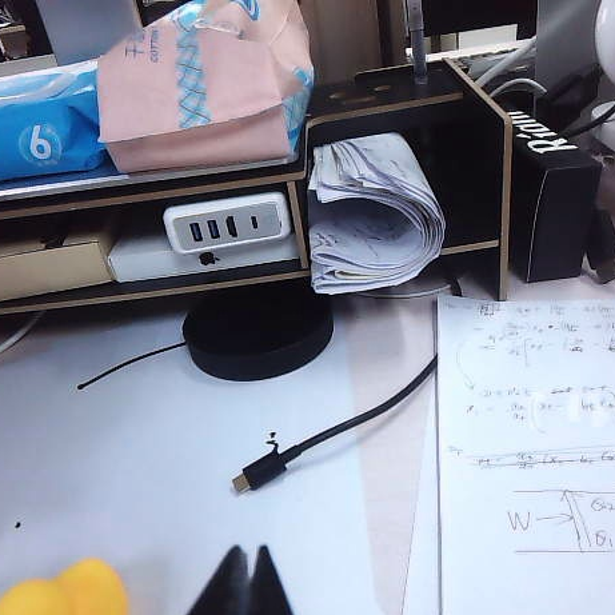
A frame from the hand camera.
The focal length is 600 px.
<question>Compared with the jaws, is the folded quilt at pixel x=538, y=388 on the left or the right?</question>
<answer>I can't see the folded quilt here.</answer>
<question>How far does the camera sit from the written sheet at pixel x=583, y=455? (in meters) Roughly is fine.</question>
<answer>approx. 0.28 metres</answer>
